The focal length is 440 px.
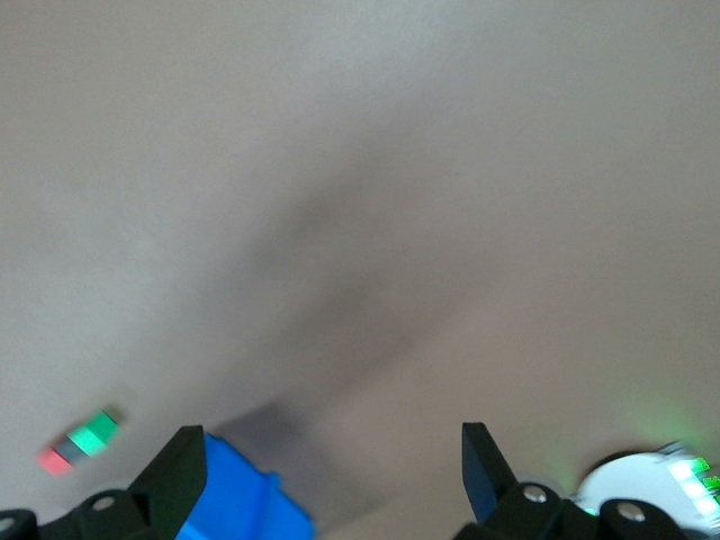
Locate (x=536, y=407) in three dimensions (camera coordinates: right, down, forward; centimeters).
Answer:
(24.5, 19.3, 61.4)

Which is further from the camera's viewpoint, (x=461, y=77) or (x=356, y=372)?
(x=356, y=372)

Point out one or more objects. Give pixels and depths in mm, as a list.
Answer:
- green cube (93, 430): 603 mm

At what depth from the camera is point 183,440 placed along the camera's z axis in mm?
135

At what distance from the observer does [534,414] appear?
61.9cm

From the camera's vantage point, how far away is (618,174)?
0.477 metres

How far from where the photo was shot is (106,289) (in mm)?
537

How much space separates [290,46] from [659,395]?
0.650m

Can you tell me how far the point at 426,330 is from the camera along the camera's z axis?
56.3cm

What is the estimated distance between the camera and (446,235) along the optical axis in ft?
1.670

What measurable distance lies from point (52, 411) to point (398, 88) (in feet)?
2.113

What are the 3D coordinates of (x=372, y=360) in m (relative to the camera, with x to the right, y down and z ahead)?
(0.013, 0.119, 0.584)

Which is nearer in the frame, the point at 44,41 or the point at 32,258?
the point at 44,41

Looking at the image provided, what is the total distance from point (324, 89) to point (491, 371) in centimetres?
41.3

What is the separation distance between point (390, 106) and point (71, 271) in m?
0.428

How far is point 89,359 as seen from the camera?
58.1 cm

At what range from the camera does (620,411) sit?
2.016 feet

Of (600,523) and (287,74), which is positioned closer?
(600,523)
